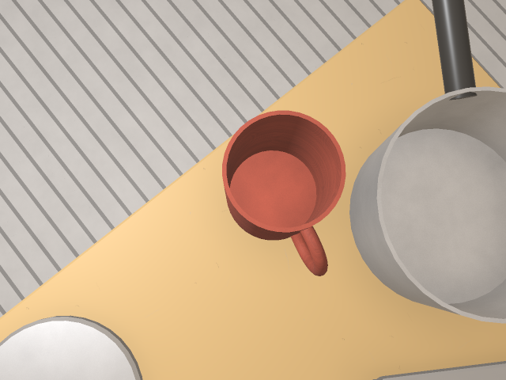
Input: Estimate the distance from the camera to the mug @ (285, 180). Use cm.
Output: roughly 42.8 centimetres
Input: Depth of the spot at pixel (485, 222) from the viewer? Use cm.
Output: roughly 42.8 centimetres
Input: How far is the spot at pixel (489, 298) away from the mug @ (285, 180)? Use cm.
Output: roughly 20.0 centimetres
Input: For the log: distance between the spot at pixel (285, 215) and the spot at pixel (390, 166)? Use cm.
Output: roughly 10.7 centimetres
